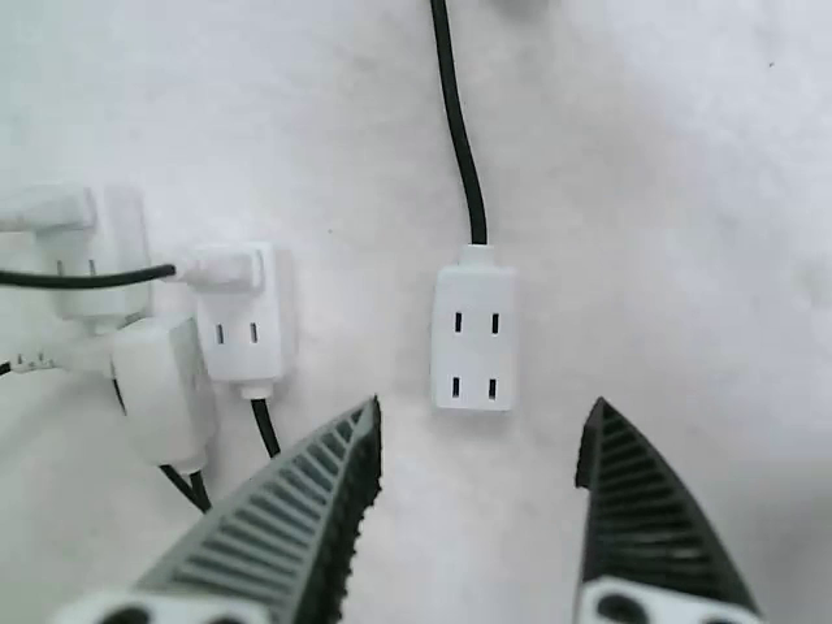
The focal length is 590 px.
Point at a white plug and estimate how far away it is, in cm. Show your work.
Pixel: (475, 304)
Endpoints: (475, 246), (475, 411)
Apparent span = 411 − 246 = 165 px
Actual span ≈ 5.4 cm
Distance from the camera = focal length × actual span ÷ apparent span = 590 × 5.4 ÷ 165 = 19.3 cm
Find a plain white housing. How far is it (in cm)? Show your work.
Pixel: (163, 380)
Endpoints: (150, 319), (183, 472)
Apparent span = √((183 − 150)² + (472 − 319)²) = 157 px
Actual span ≈ 5.3 cm
Distance from the camera = focal length × actual span ÷ apparent span = 590 × 5.3 ÷ 157 = 19.9 cm
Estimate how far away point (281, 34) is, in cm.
16.9
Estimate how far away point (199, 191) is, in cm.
18.3
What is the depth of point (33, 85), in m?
0.177
